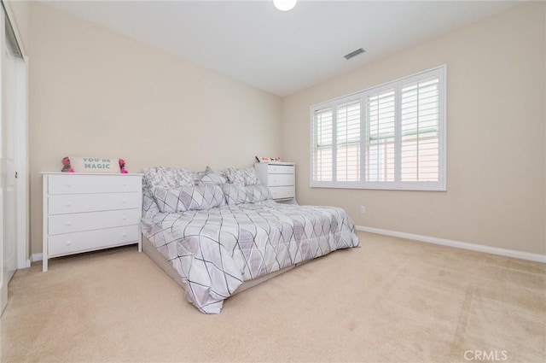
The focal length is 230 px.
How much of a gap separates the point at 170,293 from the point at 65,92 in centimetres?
243

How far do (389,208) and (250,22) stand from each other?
299cm

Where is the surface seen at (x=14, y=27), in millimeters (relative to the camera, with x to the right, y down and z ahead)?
(-1945, -1153, 1704)

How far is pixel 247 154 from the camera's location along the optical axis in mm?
4199

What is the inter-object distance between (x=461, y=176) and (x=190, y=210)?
124 inches

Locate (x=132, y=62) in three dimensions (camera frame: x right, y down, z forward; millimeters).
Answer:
(-1786, -1509, 2887)

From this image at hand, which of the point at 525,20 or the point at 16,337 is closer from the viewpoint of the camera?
the point at 16,337

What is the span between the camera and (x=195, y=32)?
2748mm

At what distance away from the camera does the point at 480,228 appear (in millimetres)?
2531

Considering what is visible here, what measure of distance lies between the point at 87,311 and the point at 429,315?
2.03m

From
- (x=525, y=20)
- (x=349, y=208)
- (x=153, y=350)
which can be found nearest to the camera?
(x=153, y=350)

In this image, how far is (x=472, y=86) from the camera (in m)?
2.57

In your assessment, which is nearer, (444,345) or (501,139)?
(444,345)

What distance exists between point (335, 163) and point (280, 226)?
2345 millimetres

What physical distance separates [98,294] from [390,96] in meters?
3.86

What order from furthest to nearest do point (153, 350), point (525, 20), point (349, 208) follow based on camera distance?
point (349, 208)
point (525, 20)
point (153, 350)

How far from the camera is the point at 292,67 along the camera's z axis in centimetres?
355

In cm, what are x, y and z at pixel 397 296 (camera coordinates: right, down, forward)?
(84, 78, 153)

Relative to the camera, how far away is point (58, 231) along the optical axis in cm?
204

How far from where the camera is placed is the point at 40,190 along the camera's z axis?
2.30 m

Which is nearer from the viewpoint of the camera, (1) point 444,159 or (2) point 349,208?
(1) point 444,159

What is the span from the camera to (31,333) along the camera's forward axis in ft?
3.80

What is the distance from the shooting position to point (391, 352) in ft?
3.42
